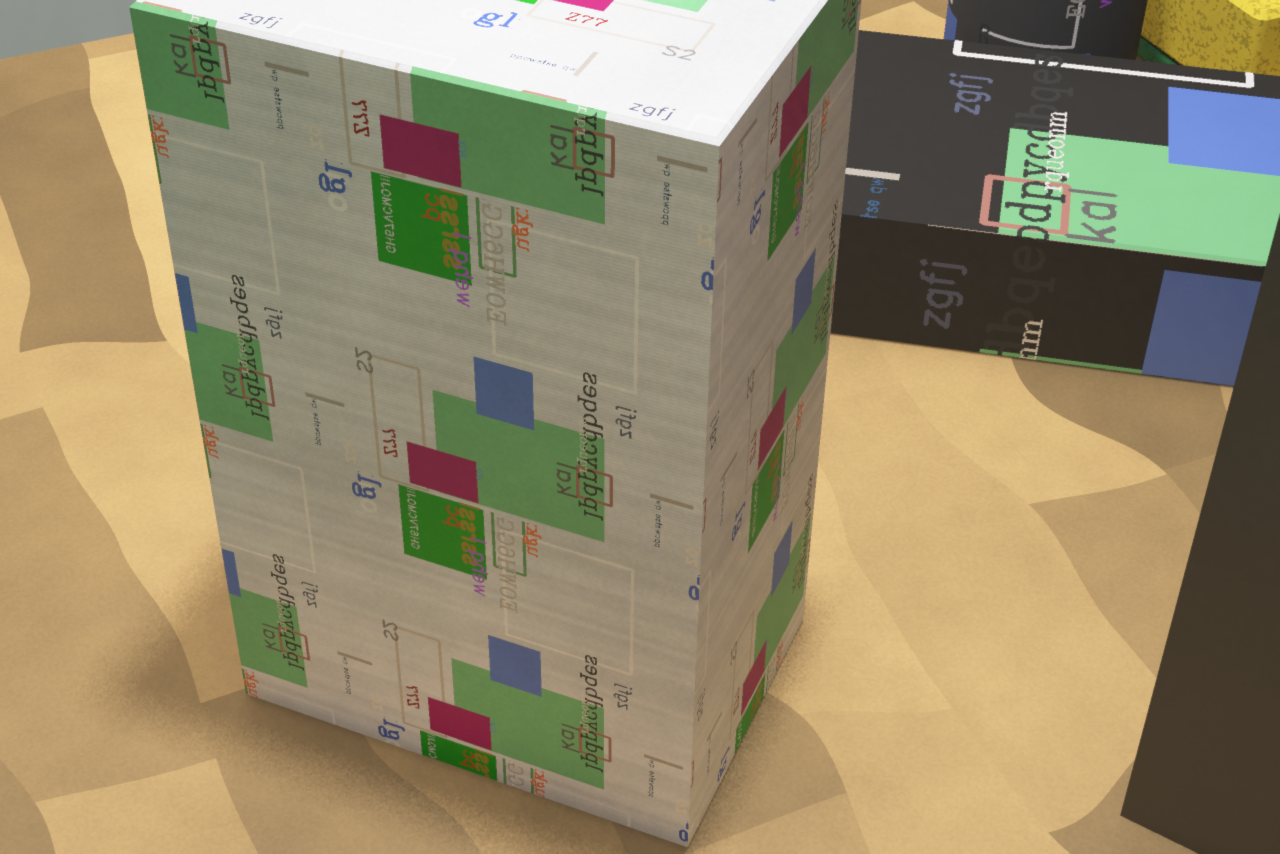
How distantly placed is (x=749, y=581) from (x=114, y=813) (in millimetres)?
128

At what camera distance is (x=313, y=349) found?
326 millimetres

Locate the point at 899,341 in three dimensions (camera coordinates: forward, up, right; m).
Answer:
(0.486, 0.021, 0.064)

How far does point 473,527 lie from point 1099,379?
0.20 m

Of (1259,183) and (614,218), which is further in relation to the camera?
(1259,183)

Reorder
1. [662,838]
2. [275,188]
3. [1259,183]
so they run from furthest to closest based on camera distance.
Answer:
[1259,183], [662,838], [275,188]

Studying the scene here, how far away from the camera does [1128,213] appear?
1.530 ft

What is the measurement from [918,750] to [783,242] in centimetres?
12.1

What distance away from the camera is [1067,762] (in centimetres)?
38.5

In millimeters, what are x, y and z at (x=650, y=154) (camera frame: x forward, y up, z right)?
(275, 38, 1)

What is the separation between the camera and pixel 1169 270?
458 millimetres

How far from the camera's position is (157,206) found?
529 millimetres

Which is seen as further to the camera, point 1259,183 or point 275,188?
point 1259,183

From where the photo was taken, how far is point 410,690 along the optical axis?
0.37 m

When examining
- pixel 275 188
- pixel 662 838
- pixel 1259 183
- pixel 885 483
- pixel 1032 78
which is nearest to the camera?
pixel 275 188

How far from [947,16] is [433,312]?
285mm

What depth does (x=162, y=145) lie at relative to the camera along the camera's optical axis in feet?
1.02

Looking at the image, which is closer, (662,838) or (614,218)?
(614,218)

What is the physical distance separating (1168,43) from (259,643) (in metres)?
0.34

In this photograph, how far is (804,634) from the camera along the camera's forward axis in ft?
1.35

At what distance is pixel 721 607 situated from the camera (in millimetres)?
342

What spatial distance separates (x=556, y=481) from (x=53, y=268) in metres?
0.23

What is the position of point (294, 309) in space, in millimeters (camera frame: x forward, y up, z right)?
(322, 19, -56)
